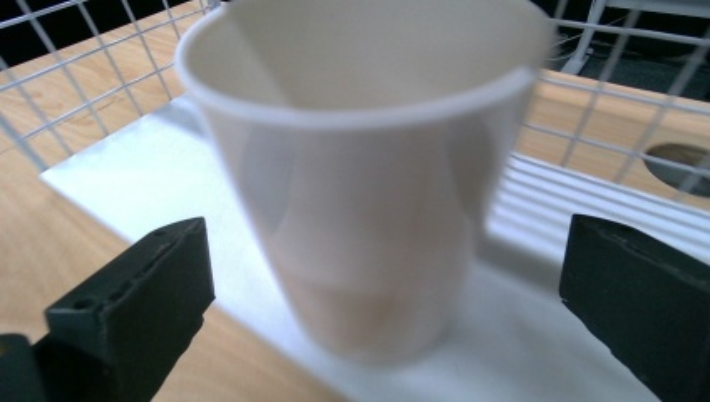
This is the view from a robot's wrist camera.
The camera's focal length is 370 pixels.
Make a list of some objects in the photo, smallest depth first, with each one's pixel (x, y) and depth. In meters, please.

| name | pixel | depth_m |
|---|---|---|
| white paper sheet | [511, 337] | 0.130 |
| white wire basket | [591, 143] | 0.191 |

